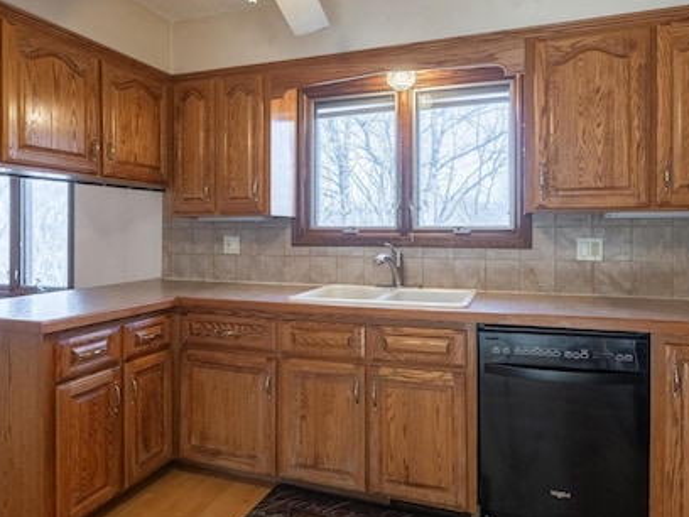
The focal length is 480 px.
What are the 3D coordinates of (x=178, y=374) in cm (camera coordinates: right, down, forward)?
(-83, 58, 247)

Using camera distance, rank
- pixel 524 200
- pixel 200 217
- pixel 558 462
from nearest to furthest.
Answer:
pixel 558 462, pixel 524 200, pixel 200 217

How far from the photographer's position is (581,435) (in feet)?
5.98

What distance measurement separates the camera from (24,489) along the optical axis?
1875 millimetres

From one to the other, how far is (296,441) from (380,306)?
0.76m

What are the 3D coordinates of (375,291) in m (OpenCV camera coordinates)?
(0.17, 0.17, 2.58)

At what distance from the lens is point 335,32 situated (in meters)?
2.50

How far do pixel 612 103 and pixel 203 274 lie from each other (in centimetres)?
246

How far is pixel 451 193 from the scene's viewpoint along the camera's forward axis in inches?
102

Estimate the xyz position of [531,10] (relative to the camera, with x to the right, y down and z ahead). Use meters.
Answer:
(0.86, -1.14, 2.12)

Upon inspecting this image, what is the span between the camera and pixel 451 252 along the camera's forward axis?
8.30 feet

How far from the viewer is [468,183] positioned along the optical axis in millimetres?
2541

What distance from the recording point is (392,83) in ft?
8.55

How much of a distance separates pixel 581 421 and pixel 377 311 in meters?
0.89

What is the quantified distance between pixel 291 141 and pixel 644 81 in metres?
1.80

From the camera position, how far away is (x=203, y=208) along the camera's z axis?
280cm

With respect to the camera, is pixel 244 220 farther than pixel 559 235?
Yes

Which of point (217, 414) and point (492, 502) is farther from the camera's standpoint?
point (217, 414)

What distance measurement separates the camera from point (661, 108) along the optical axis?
1.90m

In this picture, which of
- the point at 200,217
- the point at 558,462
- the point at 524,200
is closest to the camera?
the point at 558,462

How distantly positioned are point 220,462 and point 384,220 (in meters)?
1.50

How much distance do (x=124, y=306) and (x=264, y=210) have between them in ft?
2.84
